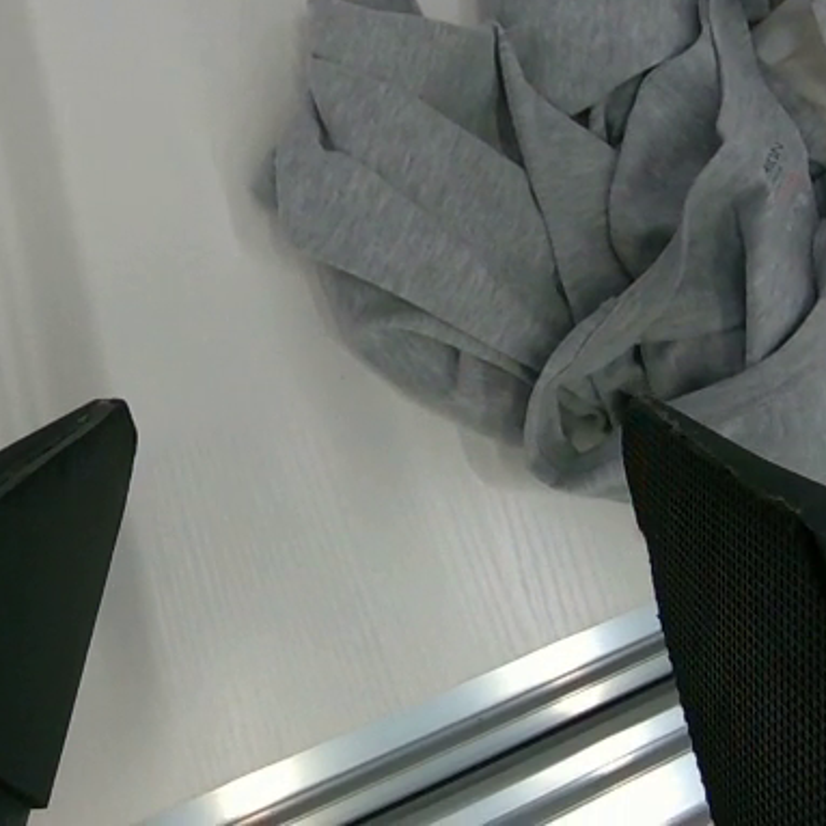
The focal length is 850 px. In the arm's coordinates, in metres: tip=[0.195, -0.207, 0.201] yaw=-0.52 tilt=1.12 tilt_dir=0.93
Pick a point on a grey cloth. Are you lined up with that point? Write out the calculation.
Grey cloth: pixel (566, 205)
Where the gripper would land if it went straight down: (258, 469)
Gap right in the image ≈ 0.116 m
Gap up in the image ≈ 0.105 m
Image right, in the arm's axes = (cos(yaw), sin(yaw)) = (cos(-0.52), sin(-0.52)) = (0.868, -0.497)
Image up, in the arm's axes = (-sin(yaw), cos(yaw)) = (0.497, 0.868)
Move = gap right × image right + gap up × image up = 0.116 × (0.868, -0.497) + 0.105 × (0.497, 0.868) = (0.153, 0.033) m
New position = tip + move = (0.195, -0.207) + (0.153, 0.033) = (0.348, -0.174) m
Length of the move = √(0.153² + 0.033²) = 0.157 m
Lined up (within 0.02 m)? 0.157 ≥ 0.02, so no
